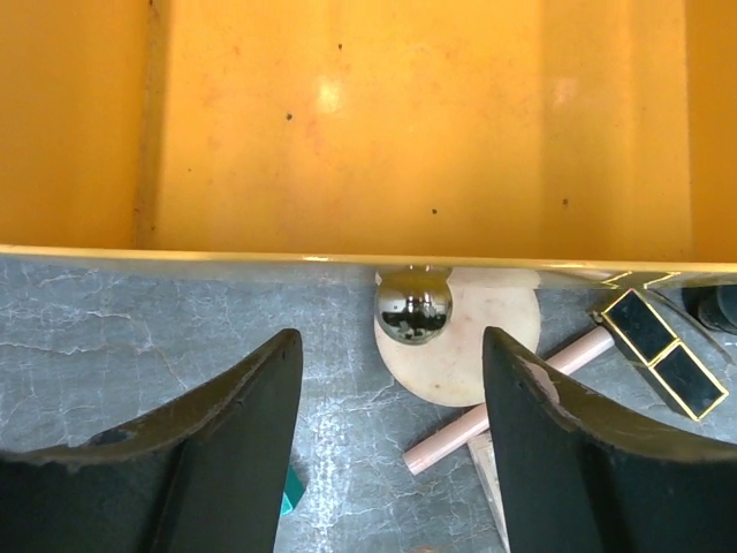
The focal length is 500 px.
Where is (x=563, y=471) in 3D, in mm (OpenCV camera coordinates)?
(30, 30, 74)

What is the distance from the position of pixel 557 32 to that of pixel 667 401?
0.198 metres

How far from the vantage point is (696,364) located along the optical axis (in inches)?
9.63

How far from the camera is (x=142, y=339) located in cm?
28.9

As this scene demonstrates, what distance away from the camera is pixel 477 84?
18.4 centimetres

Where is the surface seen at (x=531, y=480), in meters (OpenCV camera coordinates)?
(0.031, 0.039, 0.092)

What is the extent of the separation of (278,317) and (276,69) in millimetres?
140

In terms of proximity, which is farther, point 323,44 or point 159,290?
point 159,290

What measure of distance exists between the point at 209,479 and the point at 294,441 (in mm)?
214

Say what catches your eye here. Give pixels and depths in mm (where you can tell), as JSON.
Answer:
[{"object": "open yellow drawer", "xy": [408, 127], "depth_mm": 184}, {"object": "round peach compact", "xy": [477, 351]}, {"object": "pink brush handle", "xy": [451, 438], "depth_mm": 262}, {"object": "silver knob", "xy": [413, 304], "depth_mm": 138}]

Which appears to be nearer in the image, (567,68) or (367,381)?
(567,68)

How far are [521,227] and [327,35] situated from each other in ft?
0.337

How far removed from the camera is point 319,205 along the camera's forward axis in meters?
0.184

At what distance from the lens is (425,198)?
18.2cm

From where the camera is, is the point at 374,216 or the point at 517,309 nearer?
the point at 374,216

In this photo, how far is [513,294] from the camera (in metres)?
0.263

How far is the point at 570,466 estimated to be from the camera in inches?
2.81

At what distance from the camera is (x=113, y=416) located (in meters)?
0.288
